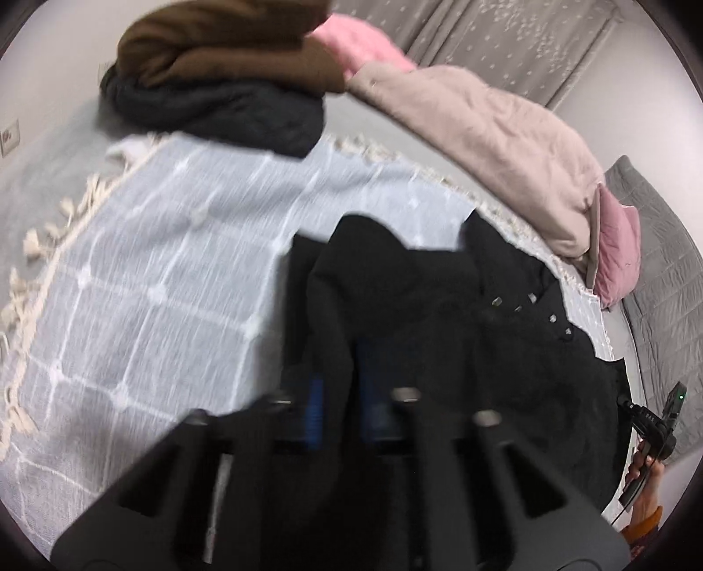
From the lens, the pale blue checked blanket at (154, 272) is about 14.0 centimetres away.
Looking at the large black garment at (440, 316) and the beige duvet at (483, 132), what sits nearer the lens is the large black garment.
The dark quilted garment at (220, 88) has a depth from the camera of 20.4 centimetres.
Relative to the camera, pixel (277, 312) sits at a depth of 16.7 centimetres.
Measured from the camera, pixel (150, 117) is 18.7 centimetres away.
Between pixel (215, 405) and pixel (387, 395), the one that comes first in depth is pixel (387, 395).
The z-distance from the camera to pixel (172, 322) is 13.3 centimetres.
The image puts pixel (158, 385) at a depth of 11.2 centimetres.
